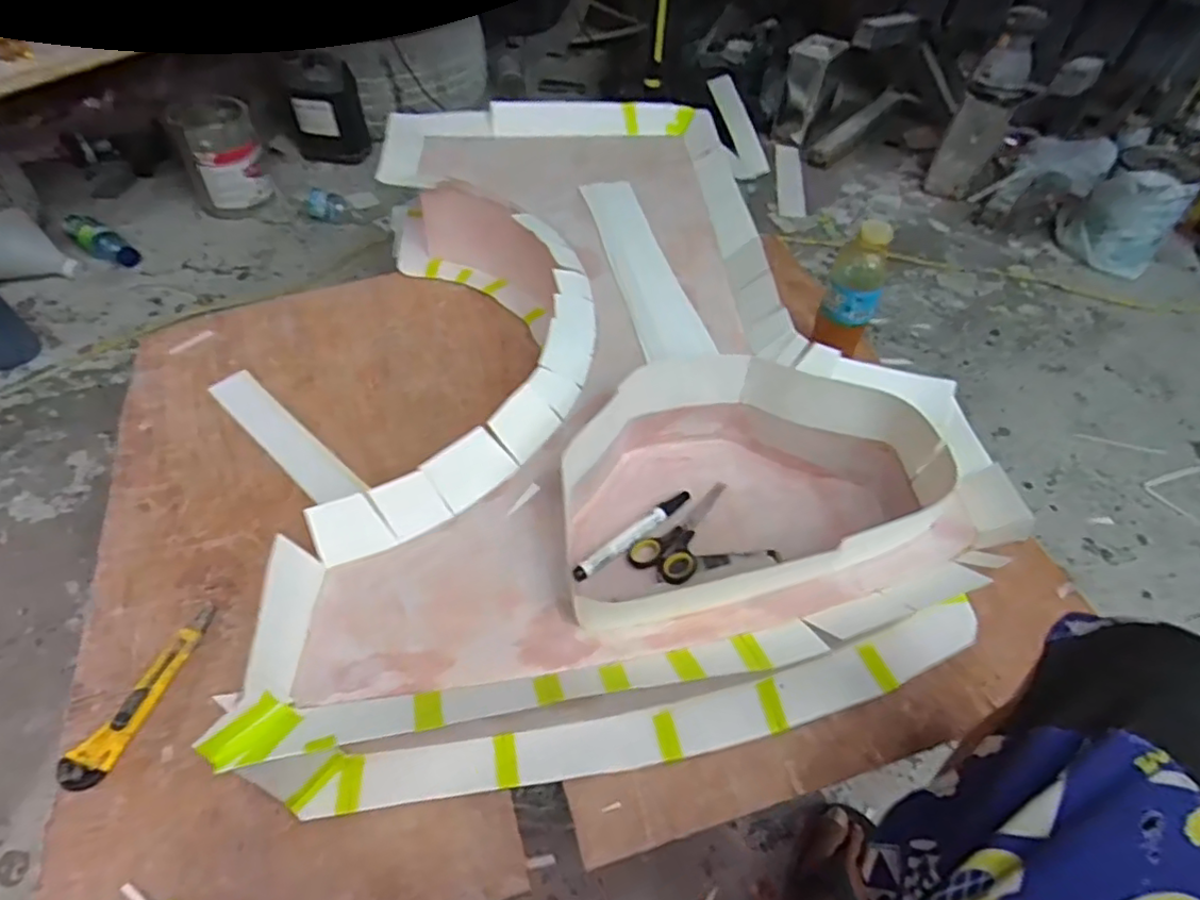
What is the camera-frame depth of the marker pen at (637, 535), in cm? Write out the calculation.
Opposite edges: (573, 579), (689, 493)
Physical span parallel to the image plane ≈ 13.9 cm
Apparent span = sqrt((689 - 573)^2 + (579 - 493)^2) = 144 px
Focal length ≈ 640 px
Distance from the camera = focal length * physical span / apparent span = 640 * 13.9 / 144 = 61.8 cm
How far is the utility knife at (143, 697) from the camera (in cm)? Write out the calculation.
Opposite edges: (215, 611), (57, 782)
Physical span parallel to the image plane ≈ 20.5 cm
Apparent span = sqrt((215 - 57)^2 + (782 - 611)^2) = 233 px
Distance from the camera = focal length * physical span / apparent span = 640 * 20.5 / 233 = 56.3 cm
